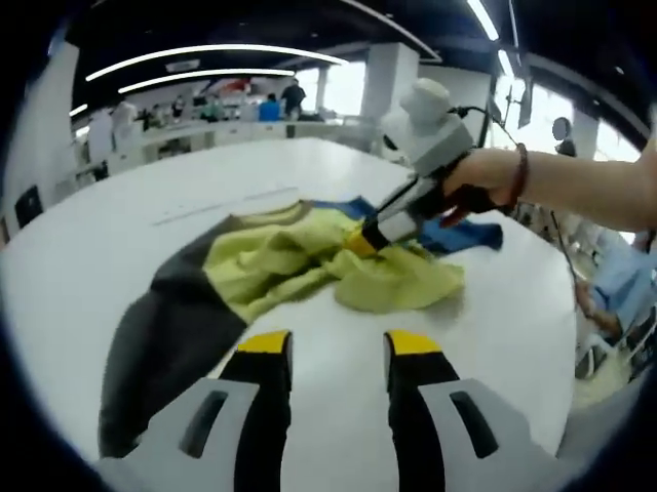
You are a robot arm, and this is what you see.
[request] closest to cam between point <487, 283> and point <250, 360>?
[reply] Point <250, 360>
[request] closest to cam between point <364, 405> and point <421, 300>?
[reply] Point <364, 405>
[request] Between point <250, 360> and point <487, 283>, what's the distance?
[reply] Approx. 28.6 centimeters
